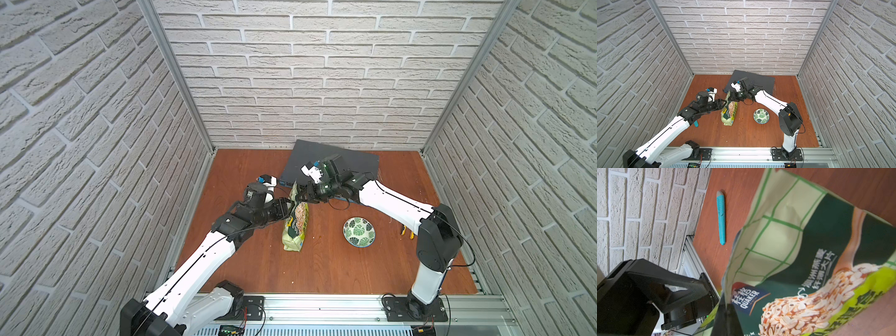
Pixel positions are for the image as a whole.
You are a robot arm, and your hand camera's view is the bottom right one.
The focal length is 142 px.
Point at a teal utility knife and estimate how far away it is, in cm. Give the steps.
Location: (721, 218)
Endpoints: (720, 190), (723, 245)
Apparent size = sqrt((723 - 720)^2 + (245 - 190)^2) = 55 px
Physical size ≈ 15.9 cm
Depth = focal length * physical size / apparent size = 142 * 15.9 / 55 = 41.1 cm
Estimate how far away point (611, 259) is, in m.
0.535
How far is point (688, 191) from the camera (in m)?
0.560
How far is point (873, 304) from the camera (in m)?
0.175
